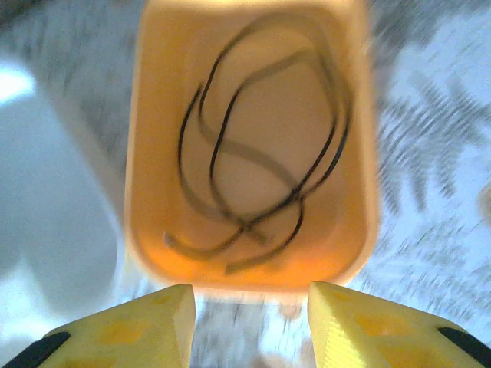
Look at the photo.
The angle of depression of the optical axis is 74 deg.
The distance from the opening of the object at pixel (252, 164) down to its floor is 2.4 inches.
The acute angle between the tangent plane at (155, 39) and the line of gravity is 16 deg.
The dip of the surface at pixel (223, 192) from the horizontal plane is 1 deg.
